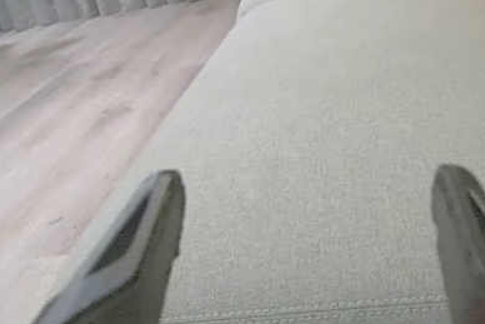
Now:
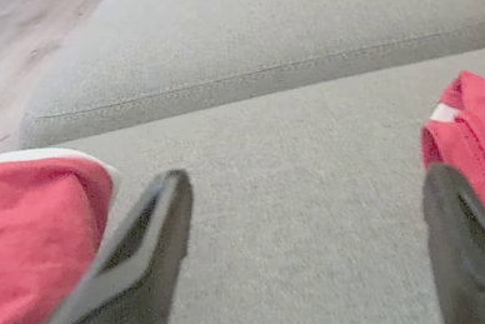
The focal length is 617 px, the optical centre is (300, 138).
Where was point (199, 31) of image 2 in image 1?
[264, 227]
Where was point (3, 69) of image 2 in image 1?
[70, 130]
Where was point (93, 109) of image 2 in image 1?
out of view
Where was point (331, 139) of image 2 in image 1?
out of view
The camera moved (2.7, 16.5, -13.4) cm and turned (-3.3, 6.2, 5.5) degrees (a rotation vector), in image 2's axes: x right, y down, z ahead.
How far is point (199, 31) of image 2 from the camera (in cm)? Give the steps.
Same point in image 1: (264, 227)
Lens distortion: small
Corrected for the turn = (264, 227) rotated by (3.3, -6.2, -5.5) degrees = (204, 198)
Disparity in y = 198 − 31 = 167 px
Pixels from centre = 198 − 138 = 60 px
Depth = (focal length × move down − pixels from centre × move ahead) ÷ disparity = (617 × 16.5 − 60 × (-13.4)) ÷ 167 = (10180.5 − (-804)) ÷ 167 = 10984.5 ÷ 167 = 65.8 cm
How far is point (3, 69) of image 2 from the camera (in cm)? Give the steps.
Same point in image 1: (70, 130)
Lens distortion: small
Corrected for the turn = (70, 130) rotated by (3.3, -6.2, -5.5) degrees = (-11, 120)
Disparity in y = 120 − 69 = 51 px
Pixels from centre = 120 − 138 = -18 px
Depth = (focal length × move down − pixels from centre × move ahead) ÷ disparity = (617 × 16.5 − (-18) × (-13.4)) ÷ 51 = (10180.5 − 241.2) ÷ 51 = 9939.3 ÷ 51 = 194.9 cm
